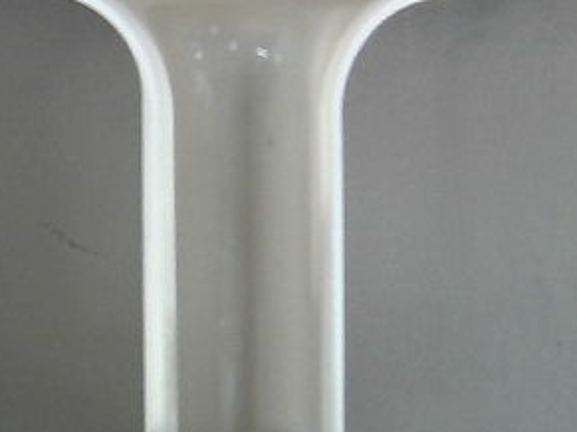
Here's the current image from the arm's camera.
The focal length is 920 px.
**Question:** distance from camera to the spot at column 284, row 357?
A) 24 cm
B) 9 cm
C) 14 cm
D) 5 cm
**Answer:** C)

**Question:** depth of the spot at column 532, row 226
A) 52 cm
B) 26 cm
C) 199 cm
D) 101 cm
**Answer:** B)

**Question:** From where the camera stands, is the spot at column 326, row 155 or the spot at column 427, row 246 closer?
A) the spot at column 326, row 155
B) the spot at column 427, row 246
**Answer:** A)

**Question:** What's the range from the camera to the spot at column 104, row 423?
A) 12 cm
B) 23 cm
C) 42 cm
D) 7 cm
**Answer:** B)

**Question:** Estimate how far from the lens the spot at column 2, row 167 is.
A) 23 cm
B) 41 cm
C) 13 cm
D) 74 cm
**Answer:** A)

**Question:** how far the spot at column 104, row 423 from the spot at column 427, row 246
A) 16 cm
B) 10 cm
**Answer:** B)

